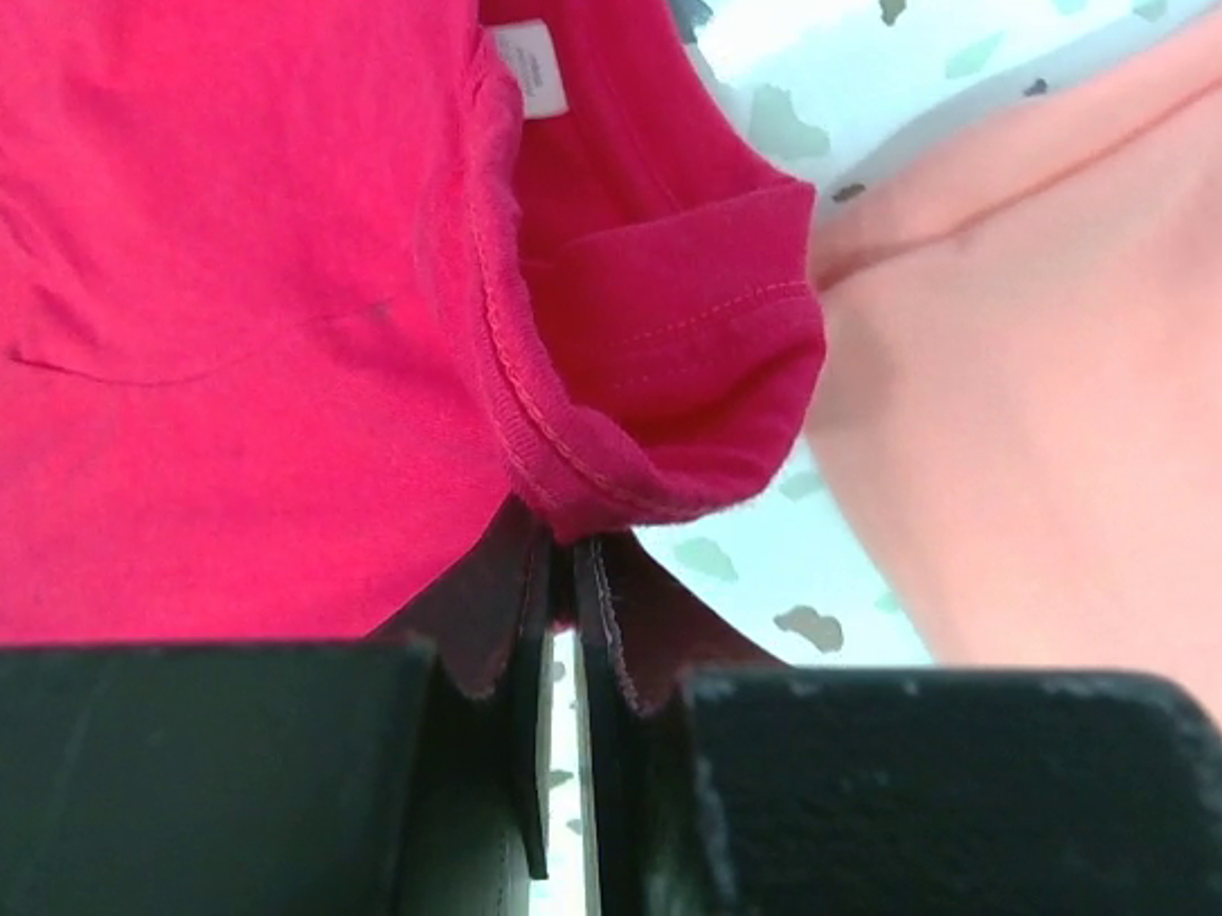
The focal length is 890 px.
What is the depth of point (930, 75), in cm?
20.2
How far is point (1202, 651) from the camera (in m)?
0.190
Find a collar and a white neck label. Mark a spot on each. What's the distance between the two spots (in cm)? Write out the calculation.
Collar: at (611, 455), depth ≈ 12.3 cm
White neck label: at (529, 68), depth ≈ 20.3 cm
Difference in the image plane ≈ 8.4 cm
Depth difference = 20.3 - 12.3 = 8.0 cm
Straight-line distance = sqrt(difference in the image plane^2 + depth difference^2) = sqrt(8.4^2 + 8.0^2) = 11.6 cm
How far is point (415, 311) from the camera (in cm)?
22.7
